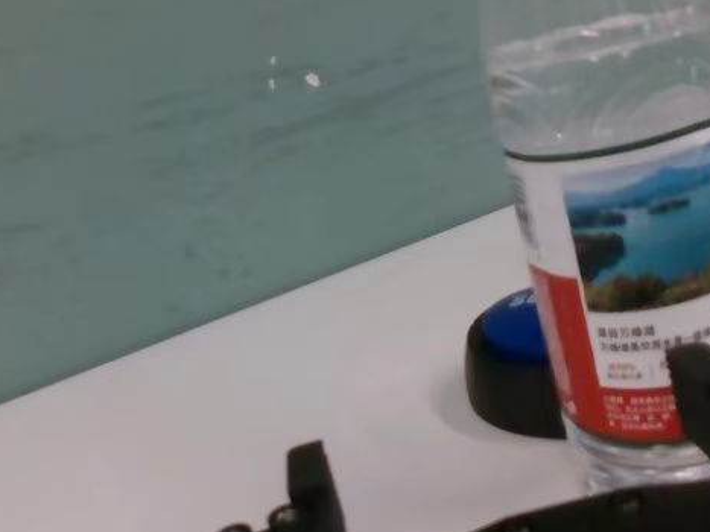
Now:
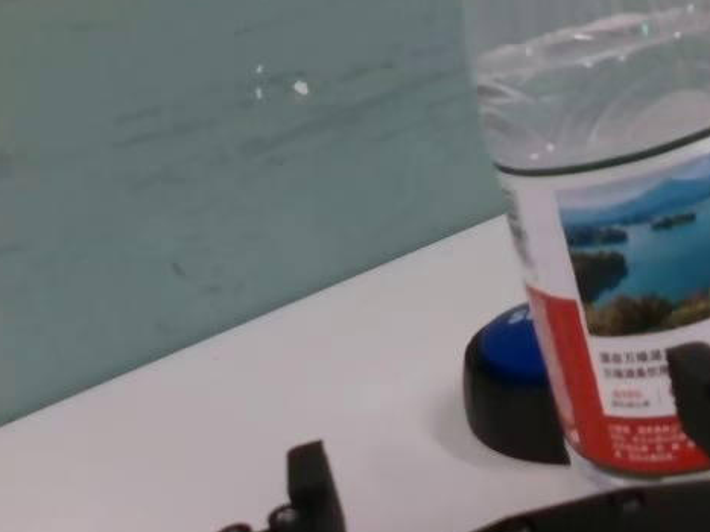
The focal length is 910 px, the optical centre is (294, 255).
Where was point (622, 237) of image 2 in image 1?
[621, 220]
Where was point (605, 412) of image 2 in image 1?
[601, 384]
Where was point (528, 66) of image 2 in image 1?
[538, 60]
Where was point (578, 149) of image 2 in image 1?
[583, 137]
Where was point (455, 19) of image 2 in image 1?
[462, 16]
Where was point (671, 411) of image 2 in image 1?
[662, 384]
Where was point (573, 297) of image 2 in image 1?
[574, 275]
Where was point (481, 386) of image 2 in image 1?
[482, 365]
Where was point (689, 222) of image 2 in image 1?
[683, 207]
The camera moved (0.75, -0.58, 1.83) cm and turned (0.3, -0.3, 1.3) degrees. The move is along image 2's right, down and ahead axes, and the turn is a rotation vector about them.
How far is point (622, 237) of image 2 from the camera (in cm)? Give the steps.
In image 1: (621, 220)
Lens distortion: small
With the camera's turn undone = (621, 220) rotated by (-0.3, 0.3, -1.3) degrees = (625, 217)
Disparity in y = 217 − 237 = -20 px
Pixels from centre = 217 − 255 = -38 px
Depth = (focal length × move down − pixels from centre × move ahead) ÷ disparity = (910 × (-0.58) − (-38) × 1.83) ÷ (-20) = (-527.8 − (-69.54)) ÷ (-20) = -458.26 ÷ (-20) = 22.9 cm
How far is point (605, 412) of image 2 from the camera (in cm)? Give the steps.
In image 1: (601, 384)
Lens distortion: small
With the camera's turn undone = (601, 384) rotated by (-0.3, 0.3, -1.3) degrees = (609, 382)
Disparity in y = 382 − 412 = -30 px
Pixels from centre = 382 − 255 = 127 px
Depth = (focal length × move down − pixels from centre × move ahead) ÷ disparity = (910 × (-0.58) − 127 × 1.83) ÷ (-30) = (-527.8 − 232.41) ÷ (-30) = -760.21 ÷ (-30) = 25.3 cm
